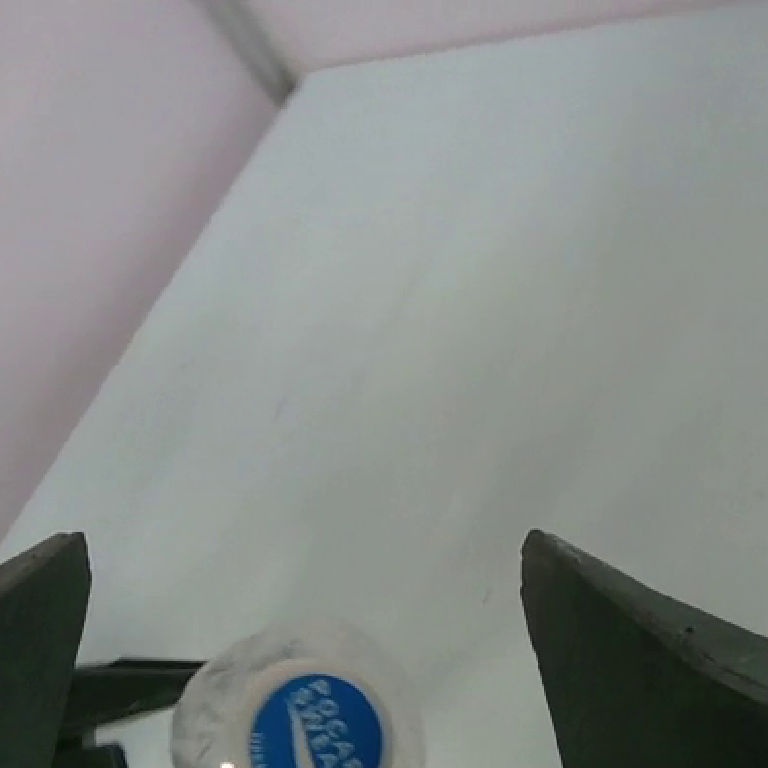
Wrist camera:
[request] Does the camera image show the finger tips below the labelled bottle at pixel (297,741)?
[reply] no
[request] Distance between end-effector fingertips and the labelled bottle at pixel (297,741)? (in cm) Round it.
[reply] 6 cm
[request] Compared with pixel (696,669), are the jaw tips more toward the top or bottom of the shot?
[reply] top
